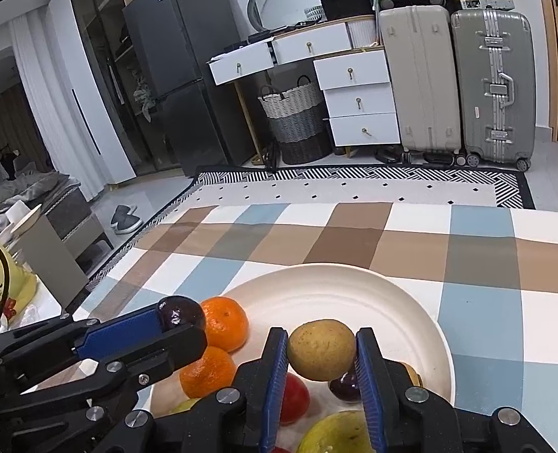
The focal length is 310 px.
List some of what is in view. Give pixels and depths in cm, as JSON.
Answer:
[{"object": "tan-yellow round fruit", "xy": [321, 350], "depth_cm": 10.6}]

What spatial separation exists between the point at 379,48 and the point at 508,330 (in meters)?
1.501

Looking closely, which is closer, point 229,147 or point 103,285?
point 103,285

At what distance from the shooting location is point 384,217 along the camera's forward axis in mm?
340

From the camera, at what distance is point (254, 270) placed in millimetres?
331

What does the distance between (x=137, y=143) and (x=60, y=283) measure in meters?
1.975

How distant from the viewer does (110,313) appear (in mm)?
355

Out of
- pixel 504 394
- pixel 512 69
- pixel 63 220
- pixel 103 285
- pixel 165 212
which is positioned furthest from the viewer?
pixel 165 212

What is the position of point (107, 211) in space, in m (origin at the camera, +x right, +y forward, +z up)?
(-1.669, 2.647, 0.185)

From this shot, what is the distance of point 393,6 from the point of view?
3.905ft

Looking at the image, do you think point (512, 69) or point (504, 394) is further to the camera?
point (512, 69)

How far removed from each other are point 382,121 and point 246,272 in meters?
1.453

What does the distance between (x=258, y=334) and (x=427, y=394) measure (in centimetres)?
19.4

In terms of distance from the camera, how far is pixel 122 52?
7.251 feet

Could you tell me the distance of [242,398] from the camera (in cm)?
7.5

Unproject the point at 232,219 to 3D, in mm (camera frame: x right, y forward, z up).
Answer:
(-69, 451, 11)

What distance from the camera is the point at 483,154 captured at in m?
1.282

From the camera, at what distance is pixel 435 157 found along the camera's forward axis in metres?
1.472
